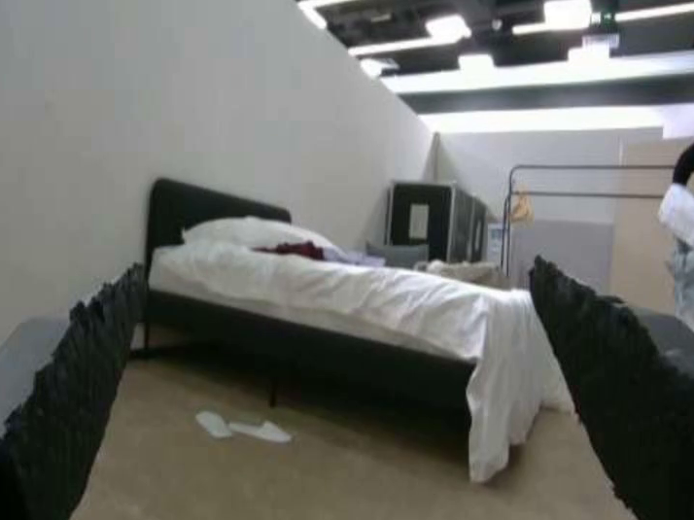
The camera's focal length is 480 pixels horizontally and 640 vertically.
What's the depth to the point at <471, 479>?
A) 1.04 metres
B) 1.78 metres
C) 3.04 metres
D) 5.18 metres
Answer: B
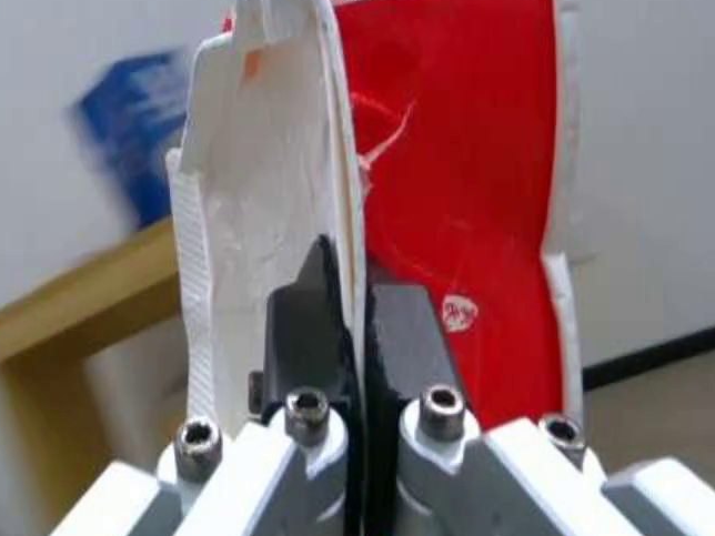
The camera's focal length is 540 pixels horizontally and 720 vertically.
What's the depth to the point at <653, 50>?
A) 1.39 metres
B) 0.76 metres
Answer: A
